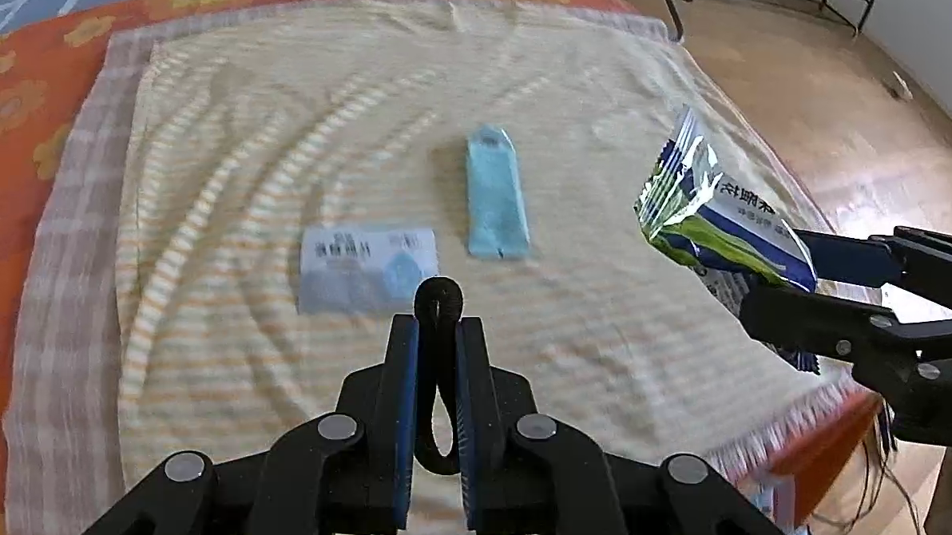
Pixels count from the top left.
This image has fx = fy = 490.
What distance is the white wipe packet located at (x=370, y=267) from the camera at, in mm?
266 mm

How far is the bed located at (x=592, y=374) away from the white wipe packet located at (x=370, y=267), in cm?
13.4 cm

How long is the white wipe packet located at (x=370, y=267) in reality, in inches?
3.0 in

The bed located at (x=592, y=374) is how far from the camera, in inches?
9.6 in

